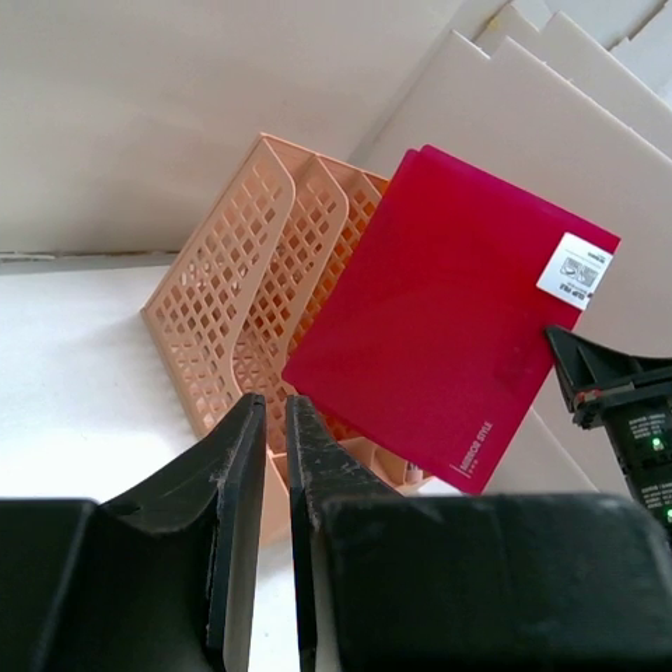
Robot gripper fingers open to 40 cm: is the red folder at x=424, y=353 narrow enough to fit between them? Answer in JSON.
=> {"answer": true}
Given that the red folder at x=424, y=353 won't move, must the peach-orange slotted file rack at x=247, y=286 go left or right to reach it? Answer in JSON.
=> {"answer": "right"}
